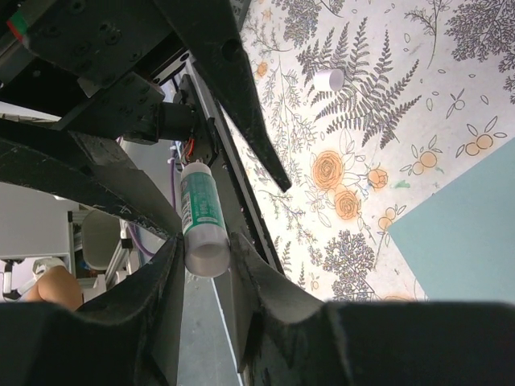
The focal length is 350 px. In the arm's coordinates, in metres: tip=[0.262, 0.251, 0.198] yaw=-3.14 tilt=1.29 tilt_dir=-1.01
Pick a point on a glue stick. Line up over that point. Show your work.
Glue stick: at (208, 251)
Spot straight below the gripper: (453, 231)
Gap right in the image ≈ 0.010 m (measured parallel to the ground, though from here the point appears left of the landing spot)
Gap up in the image ≈ -0.004 m
Image right, in the arm's axes = (cos(yaw), sin(yaw)) = (cos(-3.14), sin(-3.14)) = (-1.000, -0.002)
Image up, in the arm's axes = (-sin(yaw), cos(yaw)) = (0.002, -1.000)
Move = gap right × image right + gap up × image up = 0.010 × (-1.000, -0.002) + (-0.004) × (0.002, -1.000) = (-0.010, 0.004) m
New position = tip + move = (0.262, 0.251) + (-0.010, 0.004) = (0.252, 0.255) m
Distance to move = √((-0.010)² + 0.004²) = 0.011 m
Lined up before moving (within 0.02 m)? 0.011 < 0.02, so yes
